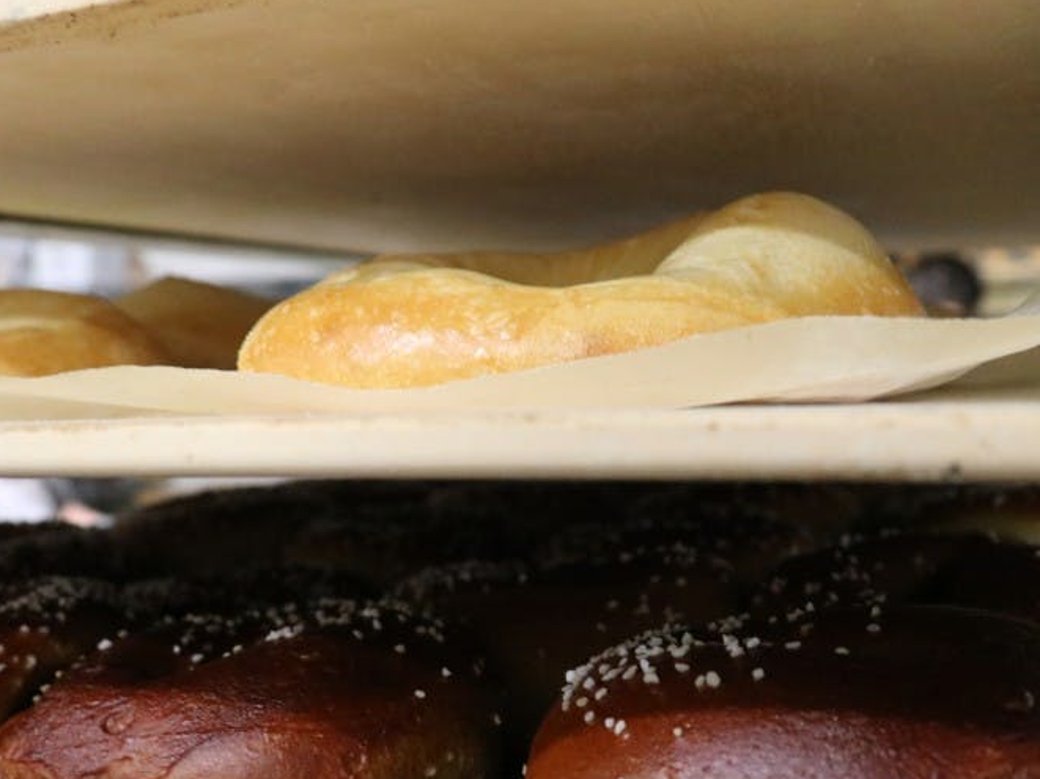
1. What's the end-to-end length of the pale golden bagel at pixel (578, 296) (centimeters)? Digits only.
12.0
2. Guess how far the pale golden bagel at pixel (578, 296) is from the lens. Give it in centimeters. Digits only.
29.8
